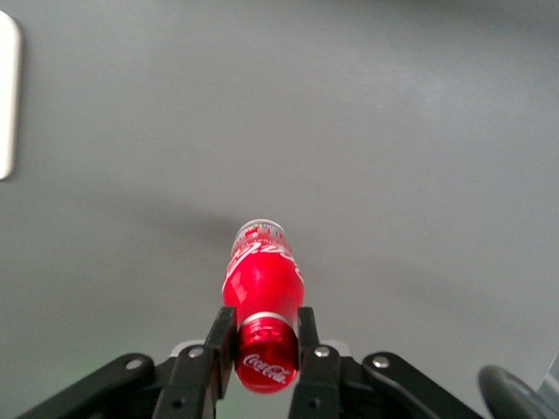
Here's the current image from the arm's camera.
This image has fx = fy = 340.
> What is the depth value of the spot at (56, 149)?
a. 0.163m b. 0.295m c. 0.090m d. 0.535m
d
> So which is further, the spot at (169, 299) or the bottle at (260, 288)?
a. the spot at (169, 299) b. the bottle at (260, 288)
a
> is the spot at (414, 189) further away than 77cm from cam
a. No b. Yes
a
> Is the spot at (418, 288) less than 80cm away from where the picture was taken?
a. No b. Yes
b
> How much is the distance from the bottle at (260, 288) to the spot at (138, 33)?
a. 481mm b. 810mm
a
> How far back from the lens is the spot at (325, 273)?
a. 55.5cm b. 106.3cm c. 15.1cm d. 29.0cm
a
